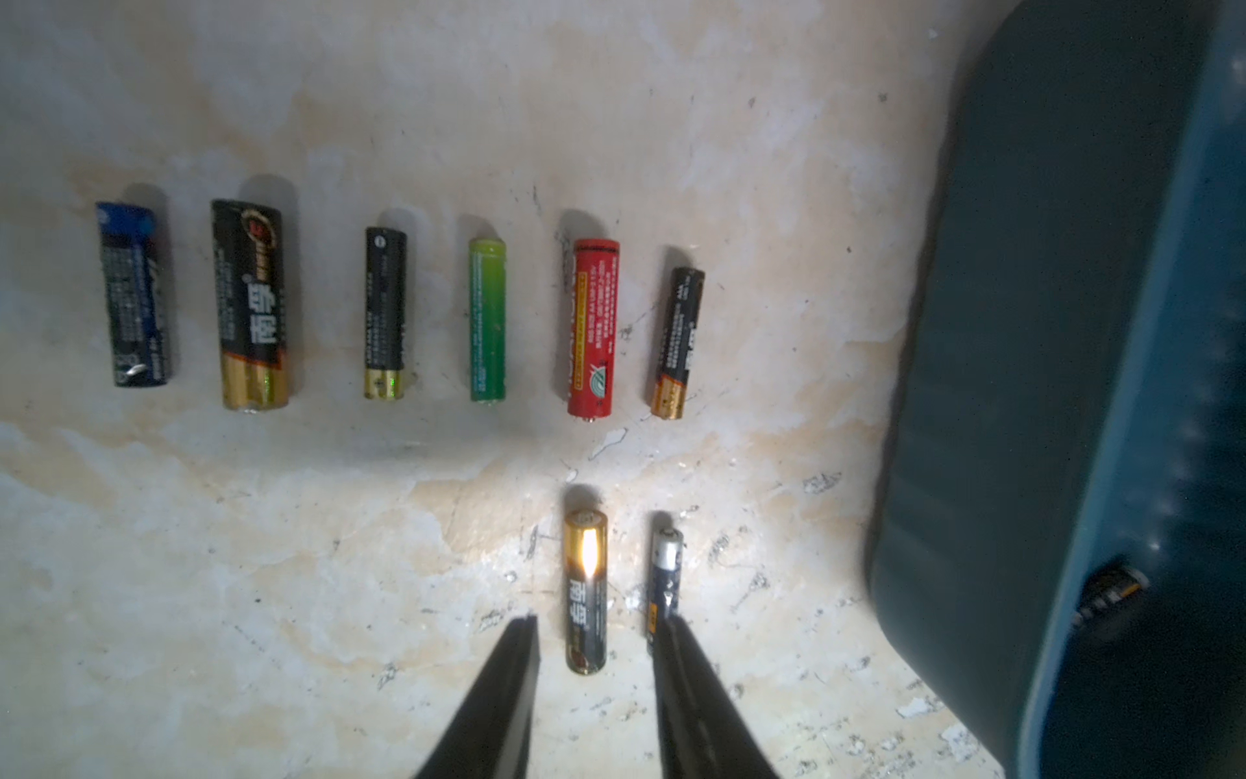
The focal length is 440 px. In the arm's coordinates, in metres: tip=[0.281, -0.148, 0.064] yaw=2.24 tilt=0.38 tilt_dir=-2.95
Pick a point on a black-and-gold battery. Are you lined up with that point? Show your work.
Black-and-gold battery: at (387, 241)
Going straight down, the gripper lands at: (584, 547)
Offset right in the image ≈ -0.050 m
Offset up in the image ≈ 0.083 m
Image right, in the arm's axes = (cos(yaw), sin(yaw)) = (cos(2.24), sin(2.24)) = (-0.620, 0.784)
Image up, in the arm's axes = (-sin(yaw), cos(yaw)) = (-0.784, -0.620)
Move = offset right × image right + offset up × image up = -0.050 × (-0.620, 0.784) + 0.083 × (-0.784, -0.620) = (-0.034, -0.091) m
New position = tip + move = (0.281, -0.148) + (-0.034, -0.091) = (0.247, -0.239) m
Distance to move = √((-0.034)² + (-0.091)²) = 0.097 m
Lined up (within 0.02 m)? 0.097 ≥ 0.02, so no
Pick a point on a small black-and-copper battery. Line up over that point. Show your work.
Small black-and-copper battery: at (685, 280)
Going straight down, the gripper lands at: (584, 547)
Offset right in the image ≈ 0.031 m
Offset up in the image ≈ 0.075 m
Image right, in the arm's axes = (cos(yaw), sin(yaw)) = (cos(2.24), sin(2.24)) = (-0.620, 0.784)
Image up, in the arm's axes = (-sin(yaw), cos(yaw)) = (-0.784, -0.620)
Move = offset right × image right + offset up × image up = 0.031 × (-0.620, 0.784) + 0.075 × (-0.784, -0.620) = (-0.078, -0.022) m
New position = tip + move = (0.281, -0.148) + (-0.078, -0.022) = (0.203, -0.170) m
Distance to move = √((-0.078)² + (-0.022)²) = 0.081 m
Lined up already (within 0.02 m)? 0.081 ≥ 0.02, so no
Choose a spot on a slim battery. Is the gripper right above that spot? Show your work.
Slim battery: at (127, 222)
Going straight down, the gripper lands at: (584, 547)
Offset right in the image ≈ -0.109 m
Offset up in the image ≈ 0.086 m
Image right, in the arm's axes = (cos(yaw), sin(yaw)) = (cos(2.24), sin(2.24)) = (-0.620, 0.784)
Image up, in the arm's axes = (-sin(yaw), cos(yaw)) = (-0.784, -0.620)
Move = offset right × image right + offset up × image up = -0.109 × (-0.620, 0.784) + 0.086 × (-0.784, -0.620) = (0.000, -0.139) m
New position = tip + move = (0.281, -0.148) + (0.000, -0.139) = (0.281, -0.287) m
Distance to move = √(0.000² + (-0.139)²) = 0.139 m
Lined up (within 0.02 m)? 0.139 ≥ 0.02, so no
